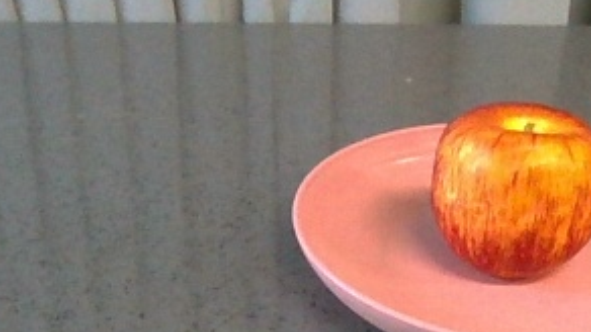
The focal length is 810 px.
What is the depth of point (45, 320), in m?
0.32
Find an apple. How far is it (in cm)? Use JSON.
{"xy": [521, 169], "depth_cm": 30.2}
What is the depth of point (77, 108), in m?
0.53
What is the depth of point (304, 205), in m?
0.35
